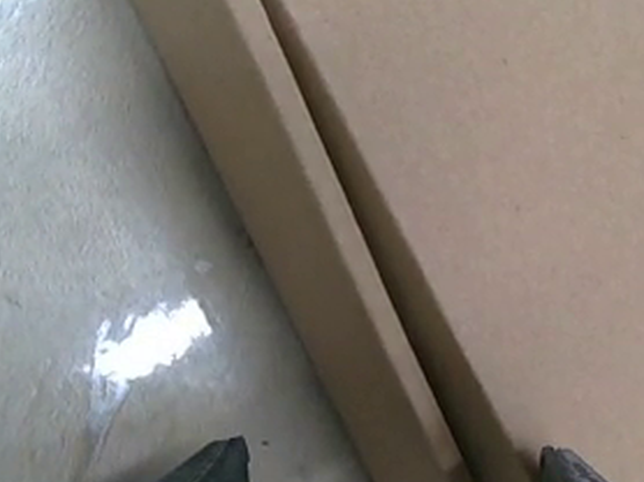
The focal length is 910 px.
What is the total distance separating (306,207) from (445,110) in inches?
1.08

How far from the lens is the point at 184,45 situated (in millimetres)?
148

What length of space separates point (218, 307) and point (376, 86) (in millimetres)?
52

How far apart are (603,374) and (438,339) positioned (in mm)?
35

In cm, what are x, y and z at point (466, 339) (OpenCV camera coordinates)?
(2.3, 1.6, 14.3)

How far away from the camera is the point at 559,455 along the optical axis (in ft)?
0.427

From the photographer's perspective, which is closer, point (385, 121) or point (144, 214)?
point (385, 121)

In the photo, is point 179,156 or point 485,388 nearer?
point 485,388

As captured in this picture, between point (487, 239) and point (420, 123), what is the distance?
0.022 meters

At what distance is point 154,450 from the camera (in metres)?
0.160

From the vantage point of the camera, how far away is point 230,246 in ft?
0.552

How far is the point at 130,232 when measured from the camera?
159mm

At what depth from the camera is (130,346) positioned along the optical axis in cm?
15.9

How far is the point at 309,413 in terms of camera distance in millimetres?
176

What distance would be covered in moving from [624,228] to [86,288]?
3.77 inches

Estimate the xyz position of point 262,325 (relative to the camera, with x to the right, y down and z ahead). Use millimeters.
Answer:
(-11, 16, 171)

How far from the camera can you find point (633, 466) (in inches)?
6.24

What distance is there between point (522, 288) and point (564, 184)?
0.022 meters

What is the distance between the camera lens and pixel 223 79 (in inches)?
5.66

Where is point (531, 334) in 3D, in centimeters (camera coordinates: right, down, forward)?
(3.6, 1.6, 15.0)
